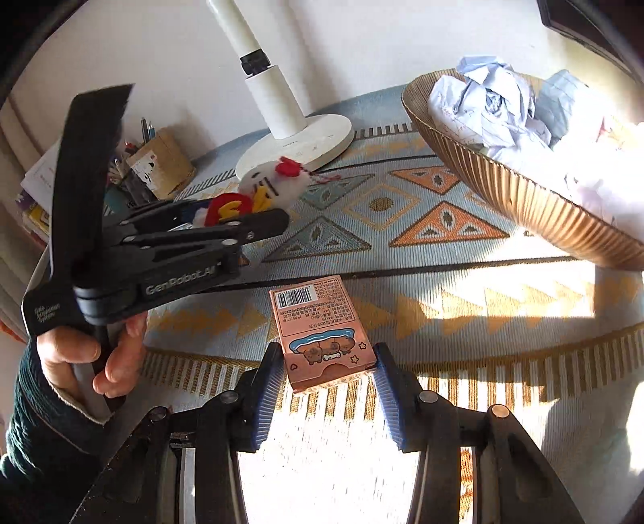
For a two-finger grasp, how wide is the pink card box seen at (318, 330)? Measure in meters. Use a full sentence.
The true width of the pink card box seen at (318, 330) is 0.039 m.
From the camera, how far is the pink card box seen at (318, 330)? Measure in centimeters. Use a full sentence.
The camera is separated from the pink card box seen at (318, 330) by 11.6 cm.
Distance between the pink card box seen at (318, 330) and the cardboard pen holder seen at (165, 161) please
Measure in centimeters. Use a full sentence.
The actual distance between the pink card box seen at (318, 330) and the cardboard pen holder seen at (165, 161) is close to 41.7 cm.
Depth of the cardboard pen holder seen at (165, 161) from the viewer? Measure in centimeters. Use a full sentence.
In this image, the depth of the cardboard pen holder seen at (165, 161) is roughly 32.5 cm.
